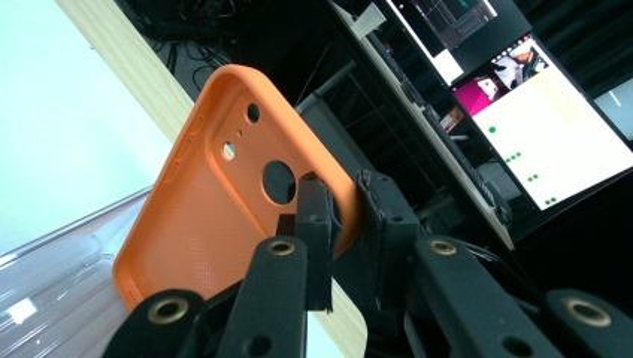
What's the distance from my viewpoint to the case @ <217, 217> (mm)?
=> Estimated at 161 millimeters.
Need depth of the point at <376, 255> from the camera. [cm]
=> Somewhere near 8.0 centimeters.
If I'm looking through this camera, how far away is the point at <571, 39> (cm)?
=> I'd estimate 152.1 centimeters.
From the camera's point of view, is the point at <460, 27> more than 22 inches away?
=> Yes.
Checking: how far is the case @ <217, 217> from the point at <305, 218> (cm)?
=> It comes to 9.5 centimeters.
